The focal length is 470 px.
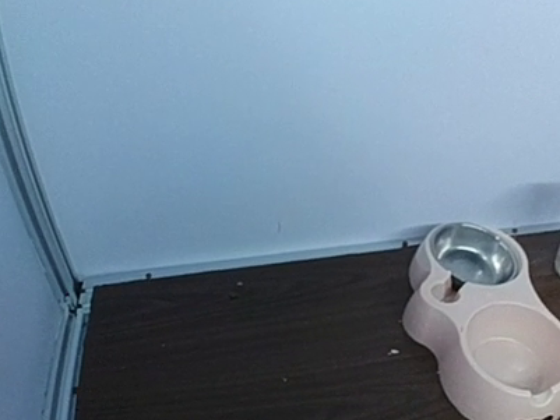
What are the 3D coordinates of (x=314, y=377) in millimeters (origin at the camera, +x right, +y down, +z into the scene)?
(35, 176, 472)

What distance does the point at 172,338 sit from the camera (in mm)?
525

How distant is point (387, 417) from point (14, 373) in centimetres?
39.8

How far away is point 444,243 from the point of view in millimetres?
584

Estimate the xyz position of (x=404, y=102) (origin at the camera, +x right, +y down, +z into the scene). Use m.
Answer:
(0.152, -0.137, 0.564)

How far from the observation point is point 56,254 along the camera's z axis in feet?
1.923

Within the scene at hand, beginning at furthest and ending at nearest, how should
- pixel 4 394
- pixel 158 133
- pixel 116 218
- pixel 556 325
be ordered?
pixel 116 218
pixel 158 133
pixel 556 325
pixel 4 394

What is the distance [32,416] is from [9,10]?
443mm

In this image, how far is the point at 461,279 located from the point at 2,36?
0.601m

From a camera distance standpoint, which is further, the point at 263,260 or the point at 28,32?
the point at 263,260

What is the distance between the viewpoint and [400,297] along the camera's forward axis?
1.855ft

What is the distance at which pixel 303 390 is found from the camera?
1.513ft

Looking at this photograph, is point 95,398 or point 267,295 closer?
point 95,398

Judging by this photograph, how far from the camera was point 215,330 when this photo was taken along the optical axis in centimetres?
53.4

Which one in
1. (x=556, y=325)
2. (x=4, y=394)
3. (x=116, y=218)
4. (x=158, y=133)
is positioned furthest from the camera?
(x=116, y=218)

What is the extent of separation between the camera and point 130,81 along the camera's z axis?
505 mm

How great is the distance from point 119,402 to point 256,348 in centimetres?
16.5

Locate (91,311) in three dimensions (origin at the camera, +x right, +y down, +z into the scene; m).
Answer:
(-0.246, 0.125, 0.565)

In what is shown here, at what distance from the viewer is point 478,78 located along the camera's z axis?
555 millimetres

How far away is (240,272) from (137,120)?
23.7 centimetres

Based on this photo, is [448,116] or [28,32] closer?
[28,32]

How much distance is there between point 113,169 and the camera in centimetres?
55.8

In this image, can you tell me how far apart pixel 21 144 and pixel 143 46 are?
7.21 inches
